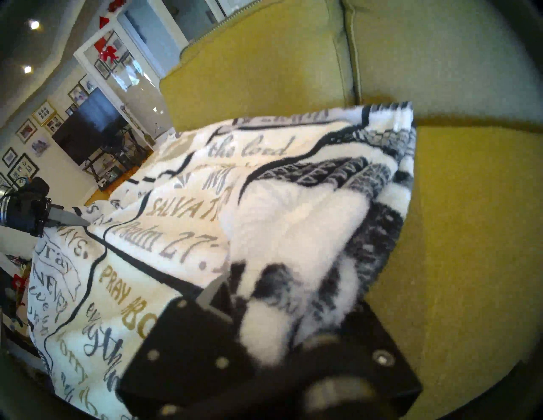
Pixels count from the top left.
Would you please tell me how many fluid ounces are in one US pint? There are 16 US fluid ounces in one US pint.
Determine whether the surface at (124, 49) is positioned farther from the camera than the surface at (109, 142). No
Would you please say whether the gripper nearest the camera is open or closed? Closed on the fabric
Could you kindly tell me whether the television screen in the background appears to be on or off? It appears off
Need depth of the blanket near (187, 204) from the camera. It's 28.8 cm away.
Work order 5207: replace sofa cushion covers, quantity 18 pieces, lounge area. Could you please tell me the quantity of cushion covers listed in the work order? 18 pieces
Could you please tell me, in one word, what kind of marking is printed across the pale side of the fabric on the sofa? Lettering
